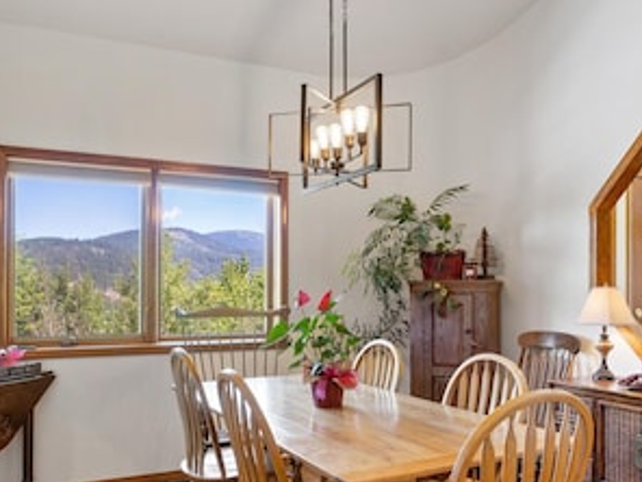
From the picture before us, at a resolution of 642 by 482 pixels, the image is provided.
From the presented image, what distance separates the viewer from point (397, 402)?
2872mm

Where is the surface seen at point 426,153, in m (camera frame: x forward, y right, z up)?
(5.35, 0.86, 0.69)

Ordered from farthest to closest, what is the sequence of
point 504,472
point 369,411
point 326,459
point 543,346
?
point 543,346 → point 369,411 → point 326,459 → point 504,472

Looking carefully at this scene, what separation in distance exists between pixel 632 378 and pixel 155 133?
337cm

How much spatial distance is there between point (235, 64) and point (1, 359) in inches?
99.6

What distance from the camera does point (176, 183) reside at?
4.72 meters

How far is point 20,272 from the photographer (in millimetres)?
4274

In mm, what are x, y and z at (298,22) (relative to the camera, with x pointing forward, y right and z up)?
(4577, -141, 1441)

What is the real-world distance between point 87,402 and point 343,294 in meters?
1.99

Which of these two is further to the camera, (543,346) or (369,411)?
(543,346)

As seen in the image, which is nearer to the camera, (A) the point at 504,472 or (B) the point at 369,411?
(A) the point at 504,472

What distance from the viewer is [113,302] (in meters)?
4.50

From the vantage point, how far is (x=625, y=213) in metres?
3.81

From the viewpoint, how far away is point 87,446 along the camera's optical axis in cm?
421

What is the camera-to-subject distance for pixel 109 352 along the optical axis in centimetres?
432

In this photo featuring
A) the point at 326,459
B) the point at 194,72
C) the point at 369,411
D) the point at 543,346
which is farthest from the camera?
the point at 194,72

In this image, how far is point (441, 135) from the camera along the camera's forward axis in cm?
534

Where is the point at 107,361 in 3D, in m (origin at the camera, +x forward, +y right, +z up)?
(4.33, -1.40, -0.81)

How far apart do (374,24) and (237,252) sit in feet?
6.17

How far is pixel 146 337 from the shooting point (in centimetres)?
452

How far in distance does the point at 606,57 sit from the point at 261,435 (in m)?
3.16

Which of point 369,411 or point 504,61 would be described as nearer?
point 369,411

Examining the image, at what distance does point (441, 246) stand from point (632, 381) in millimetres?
1841
